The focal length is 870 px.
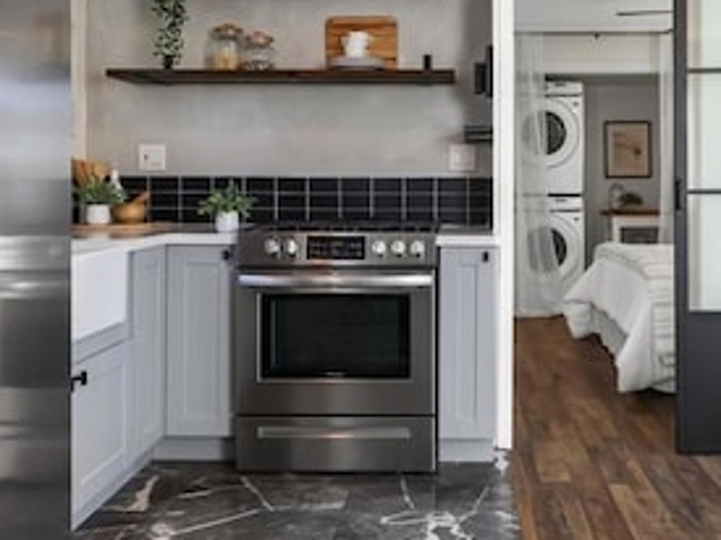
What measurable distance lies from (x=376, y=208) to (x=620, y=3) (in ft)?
8.58

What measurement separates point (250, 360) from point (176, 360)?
0.96 feet

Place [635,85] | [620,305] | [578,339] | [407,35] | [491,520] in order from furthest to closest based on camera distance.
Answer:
1. [635,85]
2. [578,339]
3. [620,305]
4. [407,35]
5. [491,520]

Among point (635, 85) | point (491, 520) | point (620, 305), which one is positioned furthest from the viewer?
point (635, 85)

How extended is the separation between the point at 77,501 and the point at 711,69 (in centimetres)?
276

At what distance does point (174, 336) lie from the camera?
3.40 meters

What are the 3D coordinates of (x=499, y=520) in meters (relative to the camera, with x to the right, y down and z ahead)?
(0.45, 0.78, 2.83)

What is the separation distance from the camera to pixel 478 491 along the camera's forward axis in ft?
10.1

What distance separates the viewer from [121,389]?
3.08m

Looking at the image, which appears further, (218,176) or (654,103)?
(654,103)

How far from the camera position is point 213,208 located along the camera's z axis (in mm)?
3729

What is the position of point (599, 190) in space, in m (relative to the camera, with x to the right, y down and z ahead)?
(2.22, -0.75, 7.84)

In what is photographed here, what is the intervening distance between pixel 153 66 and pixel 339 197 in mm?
1046

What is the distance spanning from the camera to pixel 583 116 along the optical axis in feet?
24.3

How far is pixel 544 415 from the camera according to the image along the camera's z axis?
159 inches

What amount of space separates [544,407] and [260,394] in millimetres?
1509

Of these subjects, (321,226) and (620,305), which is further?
(620,305)

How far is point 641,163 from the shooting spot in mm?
7803

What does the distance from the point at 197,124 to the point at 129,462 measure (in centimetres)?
157

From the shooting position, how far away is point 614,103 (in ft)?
25.8

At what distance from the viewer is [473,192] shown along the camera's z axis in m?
3.92

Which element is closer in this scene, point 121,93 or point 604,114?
point 121,93

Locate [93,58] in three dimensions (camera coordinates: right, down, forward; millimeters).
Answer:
(-1225, -985, 4044)
